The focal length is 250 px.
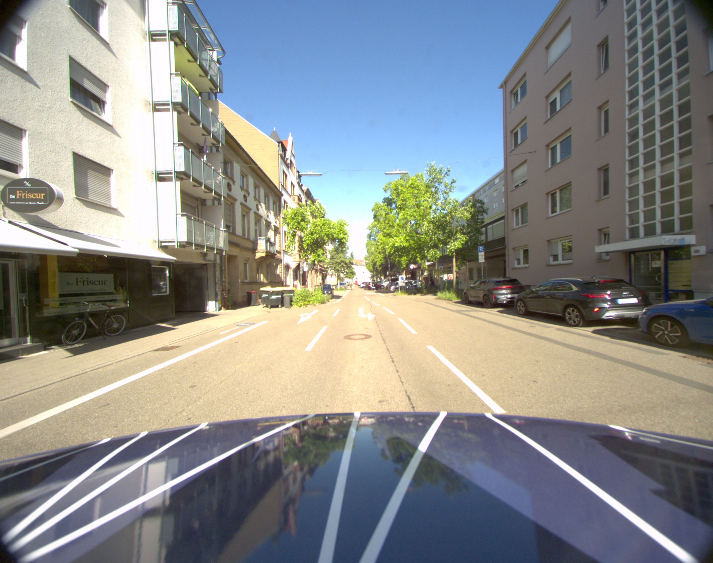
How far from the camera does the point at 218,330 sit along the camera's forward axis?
397 inches

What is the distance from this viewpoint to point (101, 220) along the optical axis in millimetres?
8235

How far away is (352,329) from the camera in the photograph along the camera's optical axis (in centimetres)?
879

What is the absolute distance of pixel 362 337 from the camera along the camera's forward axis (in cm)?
750

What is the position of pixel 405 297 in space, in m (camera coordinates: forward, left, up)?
(24.31, -4.70, -1.55)

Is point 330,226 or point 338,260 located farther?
point 338,260

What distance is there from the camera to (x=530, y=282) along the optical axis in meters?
16.3

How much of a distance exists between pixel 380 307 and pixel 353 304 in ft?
11.0

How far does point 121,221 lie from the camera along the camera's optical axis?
29.4ft

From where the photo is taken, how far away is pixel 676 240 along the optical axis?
26.9 feet

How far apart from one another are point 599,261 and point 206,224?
19276 mm

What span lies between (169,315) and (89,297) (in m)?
3.37

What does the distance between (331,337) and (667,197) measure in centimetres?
1460

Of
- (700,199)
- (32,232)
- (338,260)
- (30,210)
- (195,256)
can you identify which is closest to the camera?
(30,210)

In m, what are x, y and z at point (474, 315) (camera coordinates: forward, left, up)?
(11.65, -5.44, -1.56)

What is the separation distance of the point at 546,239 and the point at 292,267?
82.0 feet

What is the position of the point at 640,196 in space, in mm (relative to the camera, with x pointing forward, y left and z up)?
(9902, -11057, 3292)

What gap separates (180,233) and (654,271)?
19275mm

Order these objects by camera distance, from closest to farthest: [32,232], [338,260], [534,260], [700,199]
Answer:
[32,232], [700,199], [534,260], [338,260]

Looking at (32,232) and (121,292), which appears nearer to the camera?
(32,232)

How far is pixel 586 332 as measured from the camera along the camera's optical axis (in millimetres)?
7507

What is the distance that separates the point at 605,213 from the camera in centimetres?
1123

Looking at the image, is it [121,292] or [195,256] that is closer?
[121,292]
